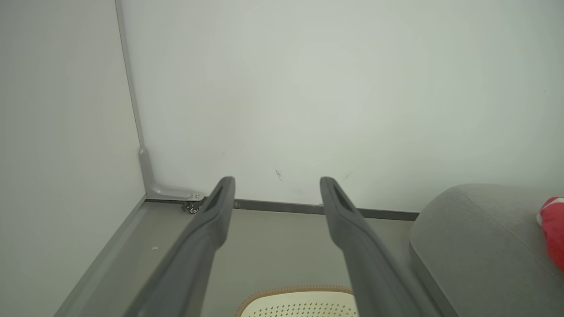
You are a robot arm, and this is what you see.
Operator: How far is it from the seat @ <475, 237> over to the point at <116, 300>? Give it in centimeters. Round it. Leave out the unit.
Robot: 91
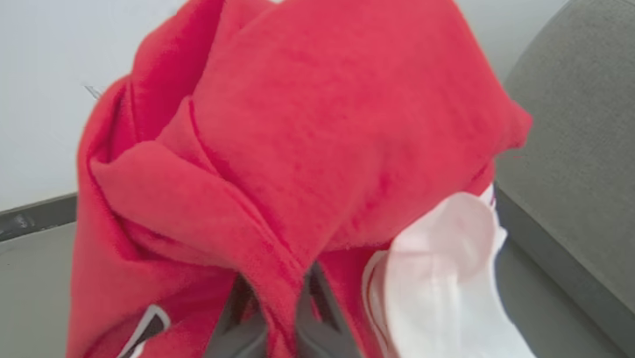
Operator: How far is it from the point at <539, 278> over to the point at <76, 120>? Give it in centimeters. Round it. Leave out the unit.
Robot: 66
